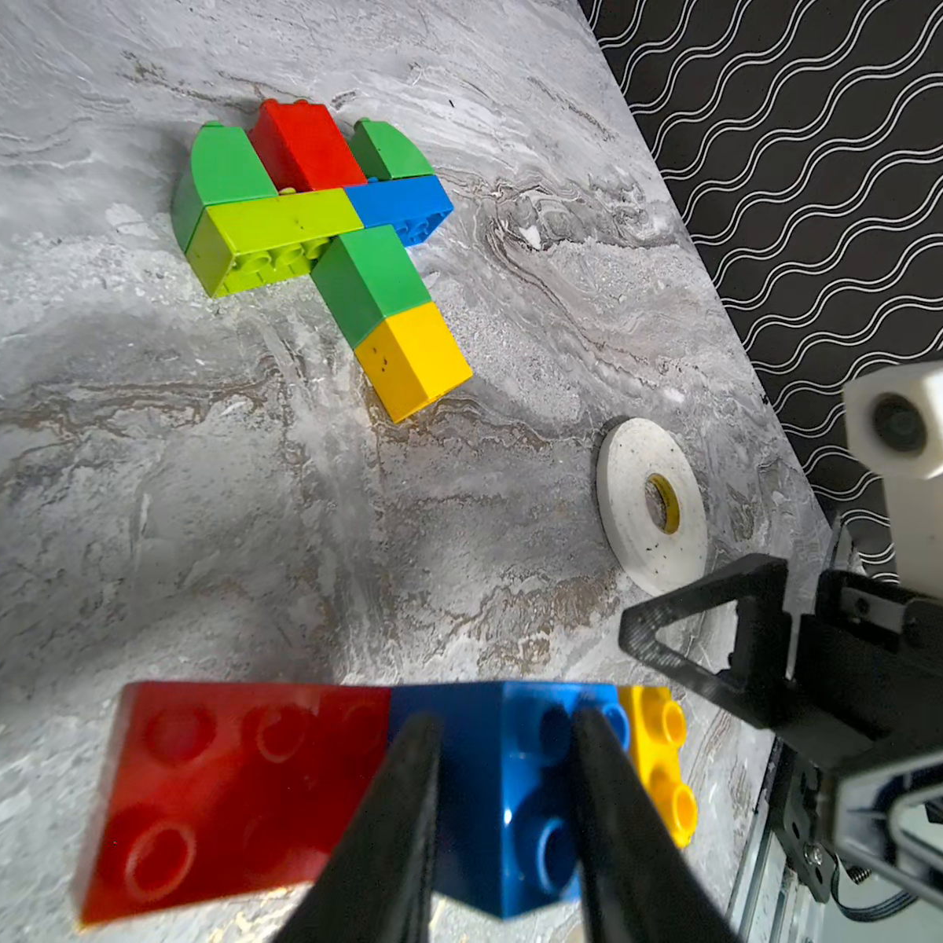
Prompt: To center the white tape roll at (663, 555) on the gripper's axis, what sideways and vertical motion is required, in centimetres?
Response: Right: 10.2 cm, down: 12.5 cm.

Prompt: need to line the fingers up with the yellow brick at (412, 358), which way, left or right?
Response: Left.

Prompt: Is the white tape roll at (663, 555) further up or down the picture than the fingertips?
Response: Up.

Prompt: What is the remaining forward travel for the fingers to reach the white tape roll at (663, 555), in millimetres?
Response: Approximately 214 mm.

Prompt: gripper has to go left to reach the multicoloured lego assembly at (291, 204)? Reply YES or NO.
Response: YES.

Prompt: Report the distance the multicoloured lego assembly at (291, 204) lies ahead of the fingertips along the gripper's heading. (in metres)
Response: Approximately 0.158 m.

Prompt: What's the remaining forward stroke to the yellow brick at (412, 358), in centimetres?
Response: Approximately 15.2 cm.

